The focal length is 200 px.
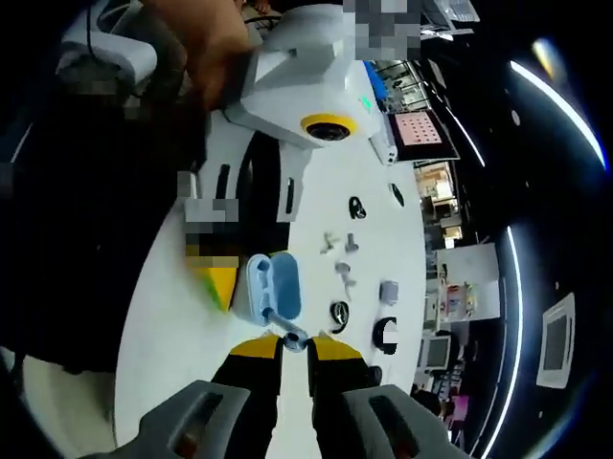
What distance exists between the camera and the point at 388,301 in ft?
1.22

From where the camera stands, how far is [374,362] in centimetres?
34.5

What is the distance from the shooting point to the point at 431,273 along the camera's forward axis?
333.2 centimetres

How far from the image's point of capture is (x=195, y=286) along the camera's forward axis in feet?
0.42

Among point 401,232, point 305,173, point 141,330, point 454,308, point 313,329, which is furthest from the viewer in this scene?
point 454,308

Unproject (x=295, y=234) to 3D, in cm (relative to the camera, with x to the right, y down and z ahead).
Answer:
(-0.4, -0.8, 21.4)

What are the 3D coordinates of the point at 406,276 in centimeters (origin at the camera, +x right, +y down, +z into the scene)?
(34.6, 11.2, 58.0)

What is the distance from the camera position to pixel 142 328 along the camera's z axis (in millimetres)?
93

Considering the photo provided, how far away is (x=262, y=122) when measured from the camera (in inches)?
3.69

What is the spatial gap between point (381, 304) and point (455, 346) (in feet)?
8.04

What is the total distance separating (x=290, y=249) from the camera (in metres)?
0.20

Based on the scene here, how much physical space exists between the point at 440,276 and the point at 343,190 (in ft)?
11.35

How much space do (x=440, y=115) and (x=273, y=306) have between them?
264.92 inches

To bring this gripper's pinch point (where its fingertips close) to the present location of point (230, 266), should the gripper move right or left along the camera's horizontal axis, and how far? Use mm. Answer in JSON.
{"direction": "left", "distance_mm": 57}

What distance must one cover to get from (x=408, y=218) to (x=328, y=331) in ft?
2.20

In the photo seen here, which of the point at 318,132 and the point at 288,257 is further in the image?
the point at 288,257

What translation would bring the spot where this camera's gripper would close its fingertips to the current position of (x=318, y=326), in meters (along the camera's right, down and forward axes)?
(0.011, 0.044, 0.095)

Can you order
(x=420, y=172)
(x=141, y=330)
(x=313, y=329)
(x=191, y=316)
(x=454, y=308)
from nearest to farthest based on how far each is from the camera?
(x=141, y=330)
(x=191, y=316)
(x=313, y=329)
(x=454, y=308)
(x=420, y=172)

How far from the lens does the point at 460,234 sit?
4.16 m

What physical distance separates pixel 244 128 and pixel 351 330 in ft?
0.95

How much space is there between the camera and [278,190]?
0.14 m

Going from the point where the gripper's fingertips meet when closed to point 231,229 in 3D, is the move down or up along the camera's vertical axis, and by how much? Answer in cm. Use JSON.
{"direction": "up", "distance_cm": 6.3}

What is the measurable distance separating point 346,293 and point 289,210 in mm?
177

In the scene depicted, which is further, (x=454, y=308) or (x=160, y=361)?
(x=454, y=308)

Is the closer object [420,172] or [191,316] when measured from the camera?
[191,316]

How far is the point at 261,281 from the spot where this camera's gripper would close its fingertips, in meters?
0.05

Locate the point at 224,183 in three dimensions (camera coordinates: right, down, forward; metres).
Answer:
(-0.042, -0.033, 0.104)
